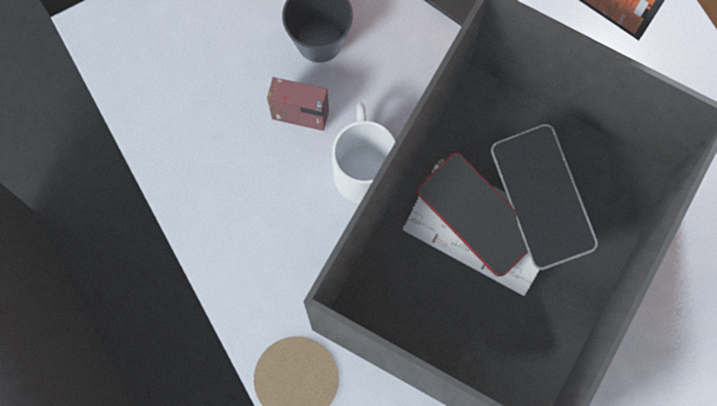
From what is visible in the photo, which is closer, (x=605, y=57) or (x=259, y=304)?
(x=605, y=57)

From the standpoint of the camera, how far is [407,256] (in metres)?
1.369

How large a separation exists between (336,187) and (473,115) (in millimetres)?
196

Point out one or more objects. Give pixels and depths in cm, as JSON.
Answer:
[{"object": "coaster", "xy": [296, 374], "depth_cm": 133.3}, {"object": "box", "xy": [298, 103], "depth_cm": 133.2}]

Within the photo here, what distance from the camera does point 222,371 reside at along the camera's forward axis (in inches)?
78.71

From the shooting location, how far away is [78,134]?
2107 mm

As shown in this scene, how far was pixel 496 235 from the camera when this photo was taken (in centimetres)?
129.3

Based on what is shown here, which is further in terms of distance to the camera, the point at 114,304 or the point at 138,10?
the point at 114,304

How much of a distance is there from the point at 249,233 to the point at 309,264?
0.274 feet

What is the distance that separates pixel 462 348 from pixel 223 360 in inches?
30.07

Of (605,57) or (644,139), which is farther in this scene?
(644,139)

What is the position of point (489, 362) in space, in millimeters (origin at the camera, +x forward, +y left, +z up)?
(1338, -156, -190)

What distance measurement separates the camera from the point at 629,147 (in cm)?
140.3

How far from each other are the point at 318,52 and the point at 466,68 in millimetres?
192

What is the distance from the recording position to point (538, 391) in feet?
4.361

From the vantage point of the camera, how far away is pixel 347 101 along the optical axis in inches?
55.95

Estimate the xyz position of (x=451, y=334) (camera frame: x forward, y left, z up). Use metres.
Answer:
(1.346, -0.111, -0.158)

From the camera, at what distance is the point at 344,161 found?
55.02 inches
